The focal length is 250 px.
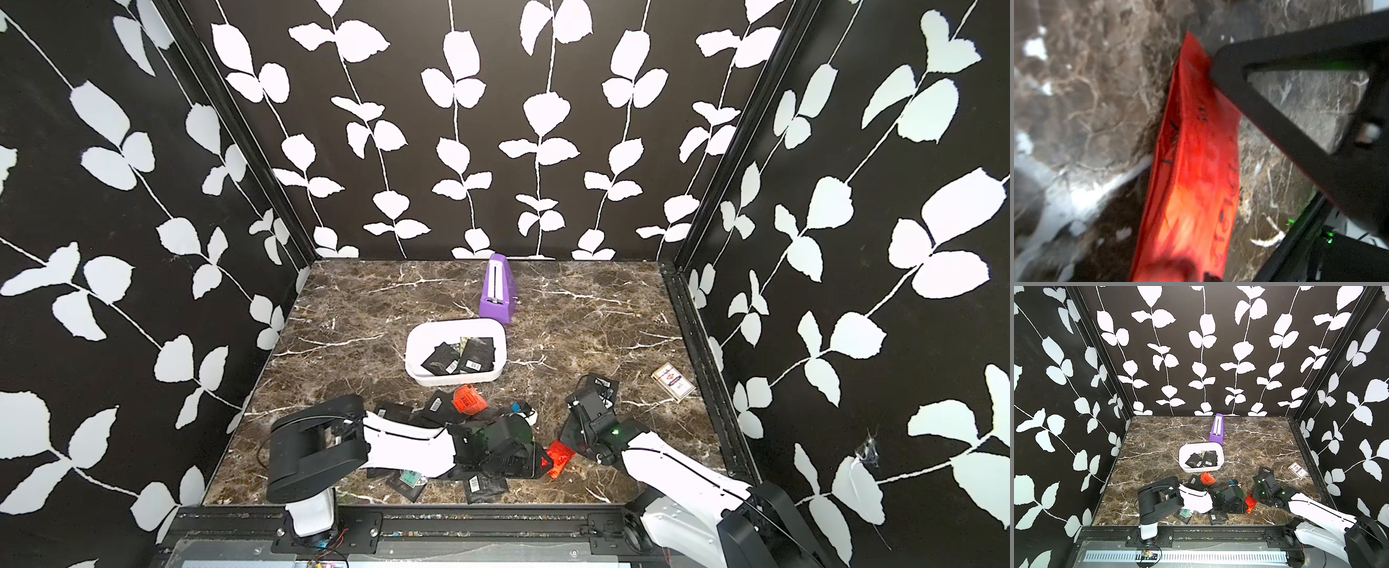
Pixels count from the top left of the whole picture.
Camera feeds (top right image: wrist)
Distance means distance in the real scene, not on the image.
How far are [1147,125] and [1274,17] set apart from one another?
115mm

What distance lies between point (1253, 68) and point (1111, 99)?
2.22 inches

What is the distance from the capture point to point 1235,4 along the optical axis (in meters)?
0.131

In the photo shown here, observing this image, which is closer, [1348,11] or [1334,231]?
[1334,231]

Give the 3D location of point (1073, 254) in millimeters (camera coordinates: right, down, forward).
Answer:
(-43, 36, 77)

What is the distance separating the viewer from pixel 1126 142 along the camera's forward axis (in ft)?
0.291

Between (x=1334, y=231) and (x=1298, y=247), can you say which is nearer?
(x=1298, y=247)

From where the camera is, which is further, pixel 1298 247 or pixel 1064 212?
pixel 1298 247

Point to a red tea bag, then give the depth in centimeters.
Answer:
(1196, 168), 9.0 centimeters

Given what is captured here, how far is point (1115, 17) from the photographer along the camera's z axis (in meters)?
0.081

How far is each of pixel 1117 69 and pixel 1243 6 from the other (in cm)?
8.4

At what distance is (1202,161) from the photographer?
3.66 inches

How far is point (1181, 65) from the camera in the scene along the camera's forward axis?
100mm

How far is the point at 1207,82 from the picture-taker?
110 millimetres

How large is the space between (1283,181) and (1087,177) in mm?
160

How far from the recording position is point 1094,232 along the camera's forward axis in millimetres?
83

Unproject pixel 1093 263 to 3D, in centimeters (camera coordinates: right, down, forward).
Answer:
(-3.9, 4.1, 8.3)

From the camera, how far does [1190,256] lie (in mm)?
90
